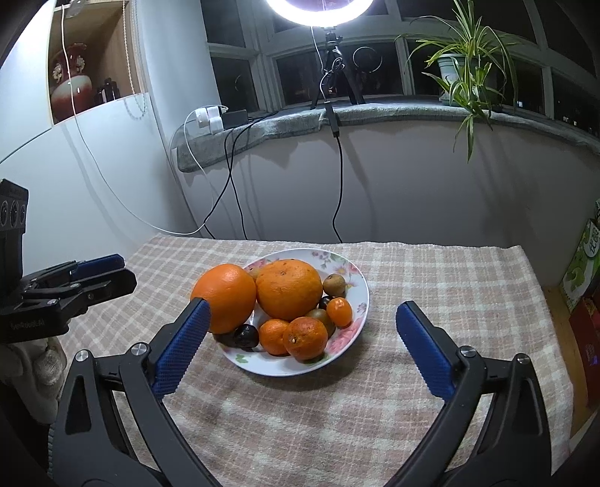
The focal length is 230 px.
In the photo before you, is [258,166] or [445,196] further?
[258,166]

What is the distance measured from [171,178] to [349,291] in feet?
2.00

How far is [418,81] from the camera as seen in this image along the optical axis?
80.3 centimetres

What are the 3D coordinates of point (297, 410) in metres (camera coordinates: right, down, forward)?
(-0.003, 0.155, 0.163)

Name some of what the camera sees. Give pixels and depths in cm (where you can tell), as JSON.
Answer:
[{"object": "checked cloth", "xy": [431, 285], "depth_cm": 25.2}, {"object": "potted plant", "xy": [461, 64]}, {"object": "dark plum", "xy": [246, 335], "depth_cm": 20.6}, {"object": "smooth large orange", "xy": [224, 298], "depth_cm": 19.6}, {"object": "floral plate", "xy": [353, 285], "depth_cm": 25.0}]

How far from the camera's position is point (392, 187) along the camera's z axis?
1.414ft

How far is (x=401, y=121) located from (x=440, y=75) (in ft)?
2.71

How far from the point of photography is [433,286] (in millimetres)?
250

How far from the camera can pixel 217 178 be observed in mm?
564

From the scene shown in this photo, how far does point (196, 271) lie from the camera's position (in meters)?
0.37

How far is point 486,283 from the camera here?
0.740ft

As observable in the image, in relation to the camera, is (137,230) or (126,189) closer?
(126,189)

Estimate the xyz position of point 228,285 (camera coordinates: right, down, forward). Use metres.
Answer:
(-0.068, 0.045, 0.203)

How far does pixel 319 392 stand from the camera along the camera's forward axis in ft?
0.58

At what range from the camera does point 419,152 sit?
37.0cm

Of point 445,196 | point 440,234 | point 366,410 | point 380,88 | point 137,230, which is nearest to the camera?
point 366,410

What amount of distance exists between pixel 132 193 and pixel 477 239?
84.9cm

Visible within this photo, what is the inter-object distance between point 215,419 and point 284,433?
0.229 feet
